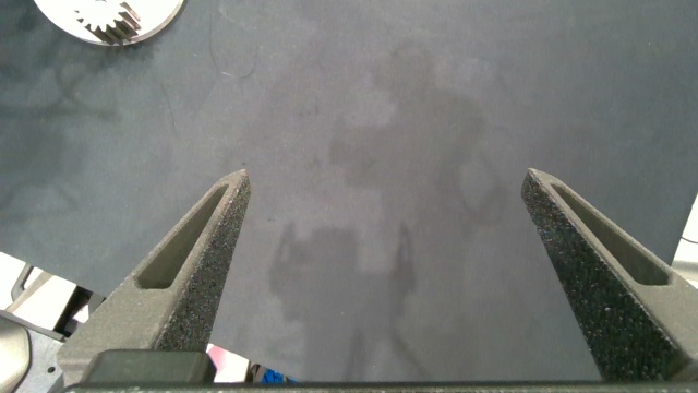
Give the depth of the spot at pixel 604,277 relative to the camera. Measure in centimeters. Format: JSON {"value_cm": 8.3}
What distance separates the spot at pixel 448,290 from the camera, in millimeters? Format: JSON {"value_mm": 333}
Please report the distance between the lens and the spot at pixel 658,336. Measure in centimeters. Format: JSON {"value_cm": 6.8}
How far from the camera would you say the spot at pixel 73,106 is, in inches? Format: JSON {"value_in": 12.5}
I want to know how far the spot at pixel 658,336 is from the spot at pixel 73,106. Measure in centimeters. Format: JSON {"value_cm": 41.6}
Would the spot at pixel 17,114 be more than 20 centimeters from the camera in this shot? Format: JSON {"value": true}
